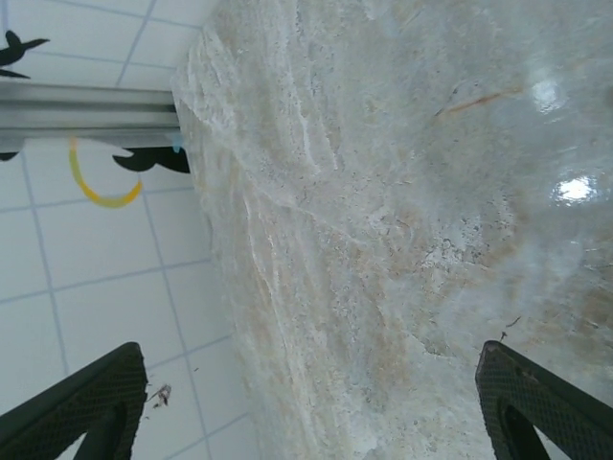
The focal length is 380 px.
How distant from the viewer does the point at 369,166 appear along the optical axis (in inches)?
6.90

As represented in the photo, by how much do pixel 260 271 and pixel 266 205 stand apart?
51 mm

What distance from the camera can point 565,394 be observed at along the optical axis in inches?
2.55

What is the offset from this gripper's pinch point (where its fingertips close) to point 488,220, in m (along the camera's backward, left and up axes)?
(-0.041, -0.065, 0.038)

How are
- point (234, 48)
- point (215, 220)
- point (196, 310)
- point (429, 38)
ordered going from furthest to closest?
point (196, 310) > point (215, 220) > point (234, 48) > point (429, 38)

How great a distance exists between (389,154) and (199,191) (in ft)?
0.68

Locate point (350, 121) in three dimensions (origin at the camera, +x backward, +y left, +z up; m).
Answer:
(-0.179, -0.021, 0.054)

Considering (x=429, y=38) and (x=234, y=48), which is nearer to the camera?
(x=429, y=38)

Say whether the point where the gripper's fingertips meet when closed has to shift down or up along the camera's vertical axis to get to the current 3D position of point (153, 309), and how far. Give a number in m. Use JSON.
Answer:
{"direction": "down", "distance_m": 0.039}

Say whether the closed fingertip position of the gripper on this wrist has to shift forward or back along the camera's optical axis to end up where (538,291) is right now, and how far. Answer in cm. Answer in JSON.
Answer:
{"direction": "forward", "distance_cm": 3.1}

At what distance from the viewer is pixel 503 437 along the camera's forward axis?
0.08 meters

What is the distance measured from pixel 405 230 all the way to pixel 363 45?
0.276 feet

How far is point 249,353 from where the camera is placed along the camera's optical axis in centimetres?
30.6

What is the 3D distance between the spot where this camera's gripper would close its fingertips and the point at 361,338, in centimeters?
11.0

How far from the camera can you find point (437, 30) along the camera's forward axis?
13.8 cm

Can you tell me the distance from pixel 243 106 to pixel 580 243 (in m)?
0.20

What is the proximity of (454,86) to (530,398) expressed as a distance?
10.8 cm

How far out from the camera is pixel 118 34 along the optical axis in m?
0.27

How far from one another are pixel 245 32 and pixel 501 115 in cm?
17.2

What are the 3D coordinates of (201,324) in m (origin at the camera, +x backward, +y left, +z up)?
(-0.383, 0.106, -0.093)

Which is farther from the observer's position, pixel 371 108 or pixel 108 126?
pixel 108 126

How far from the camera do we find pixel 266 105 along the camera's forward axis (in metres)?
0.23

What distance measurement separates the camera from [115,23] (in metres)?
0.25

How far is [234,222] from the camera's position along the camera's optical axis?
288 millimetres

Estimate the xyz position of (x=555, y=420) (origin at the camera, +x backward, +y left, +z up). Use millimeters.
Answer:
(-65, -44, -33)

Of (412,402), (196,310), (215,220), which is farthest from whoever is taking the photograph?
(196,310)

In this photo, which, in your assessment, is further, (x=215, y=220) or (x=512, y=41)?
(x=215, y=220)
